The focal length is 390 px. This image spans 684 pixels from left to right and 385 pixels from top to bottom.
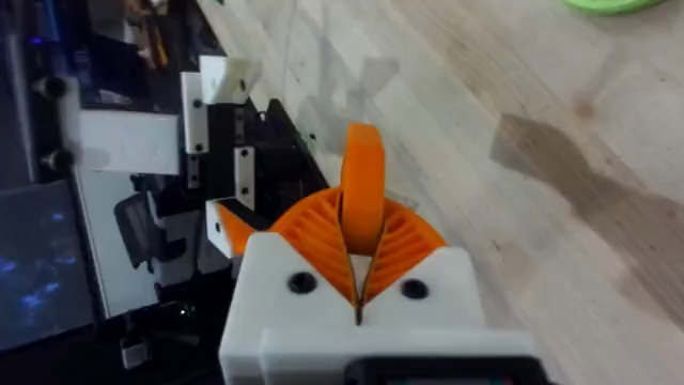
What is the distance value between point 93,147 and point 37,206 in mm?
2011

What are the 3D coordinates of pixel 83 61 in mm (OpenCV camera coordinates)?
(-1251, -597, 1860)

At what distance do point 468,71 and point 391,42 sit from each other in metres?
0.100

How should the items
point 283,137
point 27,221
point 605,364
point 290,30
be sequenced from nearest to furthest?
point 605,364 → point 290,30 → point 283,137 → point 27,221

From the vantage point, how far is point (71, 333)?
1.559 metres

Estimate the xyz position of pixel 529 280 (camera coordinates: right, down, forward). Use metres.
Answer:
(0.149, 0.076, 0.317)

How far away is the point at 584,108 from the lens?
0.266m

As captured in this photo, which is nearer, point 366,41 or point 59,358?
point 366,41

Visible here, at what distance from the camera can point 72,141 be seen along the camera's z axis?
0.341 m

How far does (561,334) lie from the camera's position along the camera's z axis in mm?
302

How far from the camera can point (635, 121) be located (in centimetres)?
24.4

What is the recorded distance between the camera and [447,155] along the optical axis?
0.364 metres

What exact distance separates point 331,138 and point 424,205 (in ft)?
0.560

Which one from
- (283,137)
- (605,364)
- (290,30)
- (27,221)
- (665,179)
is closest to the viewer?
(665,179)

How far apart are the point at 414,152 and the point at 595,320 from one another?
8.16 inches

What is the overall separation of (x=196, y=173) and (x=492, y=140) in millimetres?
268

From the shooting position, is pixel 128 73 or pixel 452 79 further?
pixel 128 73

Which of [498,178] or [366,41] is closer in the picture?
[498,178]

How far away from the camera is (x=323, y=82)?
50.3 centimetres

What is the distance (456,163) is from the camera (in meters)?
0.356

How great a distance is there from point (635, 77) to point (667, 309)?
14.6cm

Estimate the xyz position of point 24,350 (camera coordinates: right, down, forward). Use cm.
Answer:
(-120.7, 61.3, 146.3)

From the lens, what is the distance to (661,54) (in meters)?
0.228
